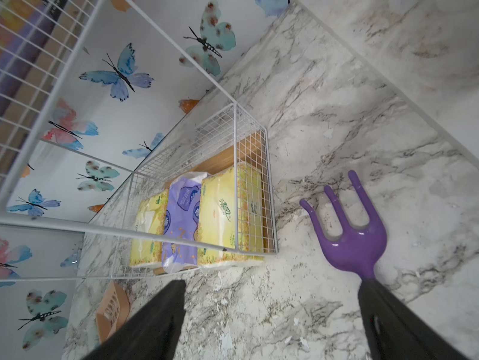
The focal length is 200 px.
How far is it from the fingertips to the purple fork at <352, 254>? (Unit: inches) Number only. 5.8
